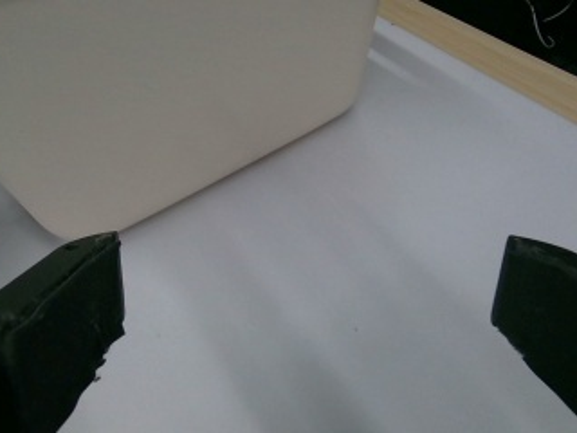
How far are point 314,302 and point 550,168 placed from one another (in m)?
0.196

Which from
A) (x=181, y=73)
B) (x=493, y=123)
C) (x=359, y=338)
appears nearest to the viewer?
(x=181, y=73)

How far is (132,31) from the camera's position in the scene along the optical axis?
0.507 feet

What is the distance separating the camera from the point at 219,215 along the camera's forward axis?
253 millimetres

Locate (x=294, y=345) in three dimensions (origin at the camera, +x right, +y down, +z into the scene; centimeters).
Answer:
(0.3, 6.7, 20.5)

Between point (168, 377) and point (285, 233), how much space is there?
0.346 feet

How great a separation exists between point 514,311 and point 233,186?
0.678 ft

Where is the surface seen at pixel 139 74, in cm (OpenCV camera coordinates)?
(-6.7, -6.4, 17.2)

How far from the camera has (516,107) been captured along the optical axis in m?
0.319

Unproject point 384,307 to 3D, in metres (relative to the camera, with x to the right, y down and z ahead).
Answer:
(0.053, 0.050, 0.218)

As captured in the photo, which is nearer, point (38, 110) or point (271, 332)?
point (38, 110)

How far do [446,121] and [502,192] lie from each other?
7.3 centimetres

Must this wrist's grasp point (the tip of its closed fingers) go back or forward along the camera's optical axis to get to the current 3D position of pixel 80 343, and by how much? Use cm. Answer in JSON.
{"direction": "back", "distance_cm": 4.4}

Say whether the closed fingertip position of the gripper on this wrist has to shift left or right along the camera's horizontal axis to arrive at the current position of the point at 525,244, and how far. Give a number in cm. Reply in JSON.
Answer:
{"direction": "right", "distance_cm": 4.5}

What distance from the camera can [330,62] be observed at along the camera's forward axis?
0.245 metres

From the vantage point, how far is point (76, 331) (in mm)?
67

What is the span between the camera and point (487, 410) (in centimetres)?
18.8

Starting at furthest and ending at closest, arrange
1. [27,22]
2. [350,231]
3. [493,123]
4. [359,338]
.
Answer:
[493,123] → [350,231] → [359,338] → [27,22]

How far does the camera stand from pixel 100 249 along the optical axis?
0.076m

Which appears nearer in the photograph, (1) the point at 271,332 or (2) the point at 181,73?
(2) the point at 181,73

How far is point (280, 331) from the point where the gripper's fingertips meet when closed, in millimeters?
111

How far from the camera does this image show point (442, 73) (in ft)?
1.133

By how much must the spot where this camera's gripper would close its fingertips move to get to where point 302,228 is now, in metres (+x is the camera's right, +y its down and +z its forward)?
(0.005, 0.001, 0.136)

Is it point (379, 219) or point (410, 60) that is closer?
point (379, 219)

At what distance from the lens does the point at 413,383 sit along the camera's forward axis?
7.66 inches

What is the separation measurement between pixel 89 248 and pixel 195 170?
168mm

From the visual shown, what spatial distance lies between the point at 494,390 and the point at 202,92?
0.678 ft
